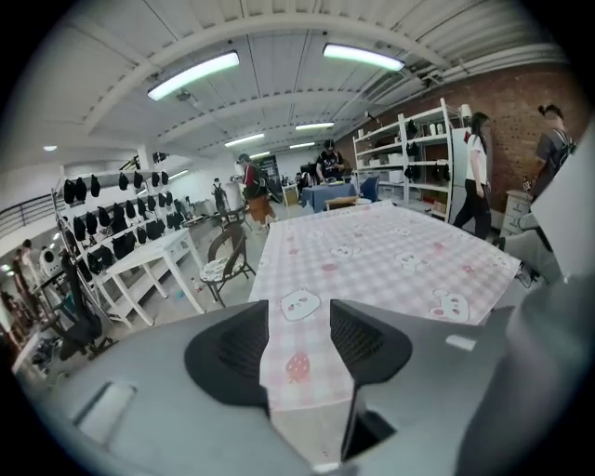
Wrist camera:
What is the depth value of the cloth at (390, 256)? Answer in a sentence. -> The estimated depth of the cloth at (390, 256) from the camera is 0.345m.
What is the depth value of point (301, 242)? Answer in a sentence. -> The estimated depth of point (301, 242) from the camera is 0.522m.
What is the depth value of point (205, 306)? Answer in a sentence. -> The estimated depth of point (205, 306) from the camera is 1.238m.
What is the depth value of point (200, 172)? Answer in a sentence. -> The estimated depth of point (200, 172) from the camera is 4.350m.
